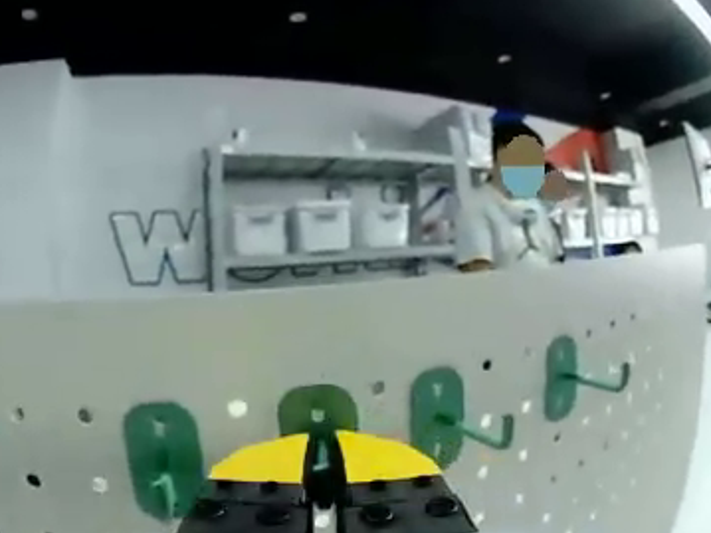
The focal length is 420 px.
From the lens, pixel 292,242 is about 219.0 cm away.
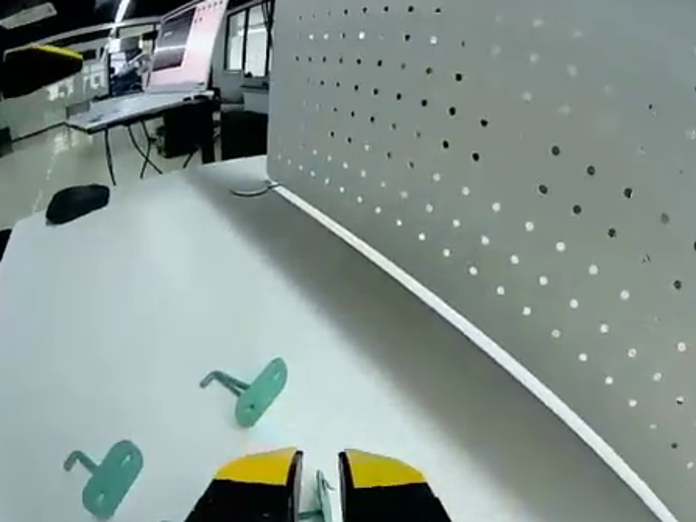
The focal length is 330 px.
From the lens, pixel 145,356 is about 17.9 cm away.
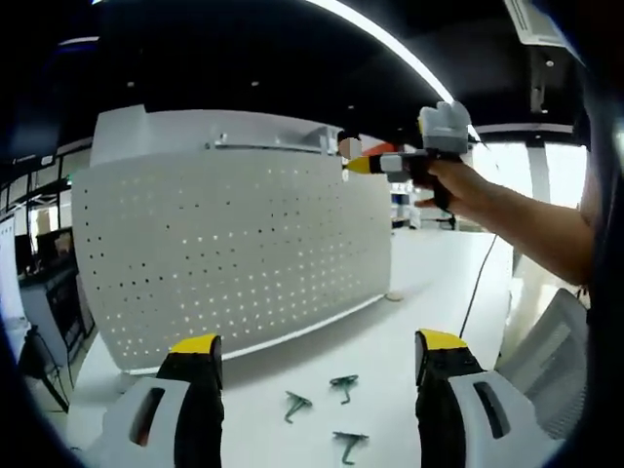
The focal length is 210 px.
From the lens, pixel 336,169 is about 42.5 cm away.
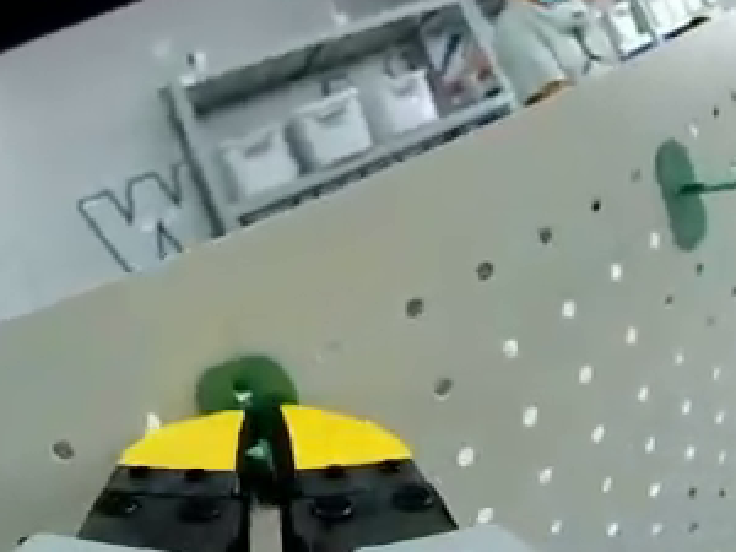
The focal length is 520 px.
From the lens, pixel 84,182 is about 231.7 cm away.
